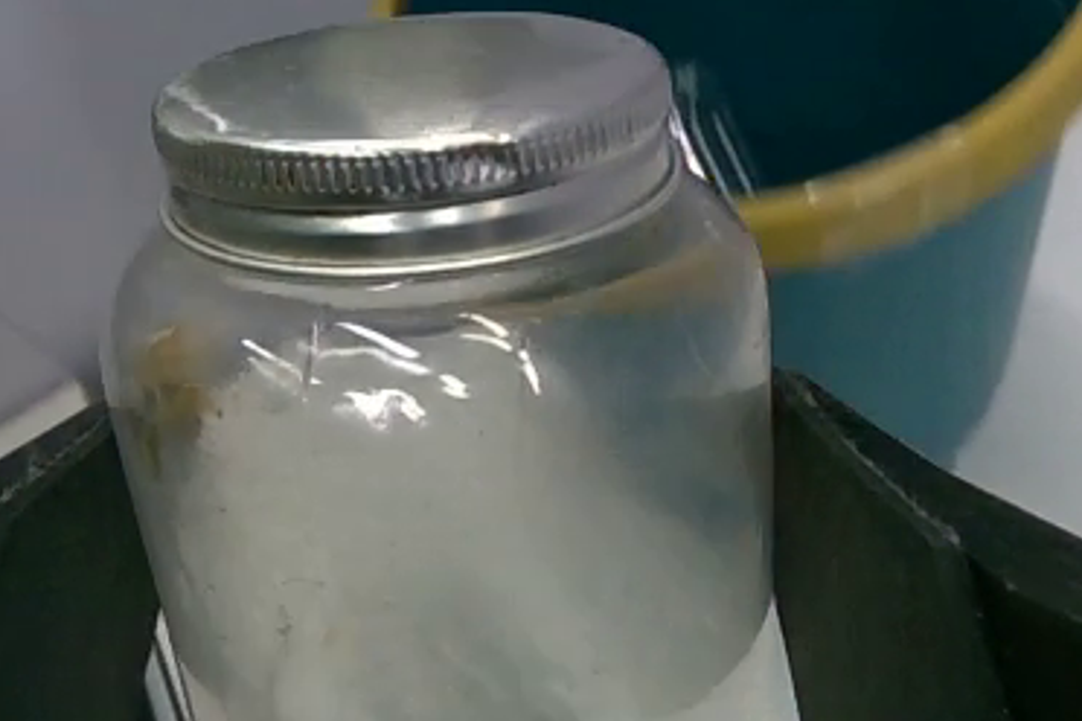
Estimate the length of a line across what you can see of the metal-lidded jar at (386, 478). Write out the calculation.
True span ≈ 6.7 cm
Opposite edges: (129, 478), (769, 478)
Span in the image = 769 − 129 = 640 px
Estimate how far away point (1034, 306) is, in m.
0.57
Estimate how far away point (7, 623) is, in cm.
9.5
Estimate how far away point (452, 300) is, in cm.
9.8
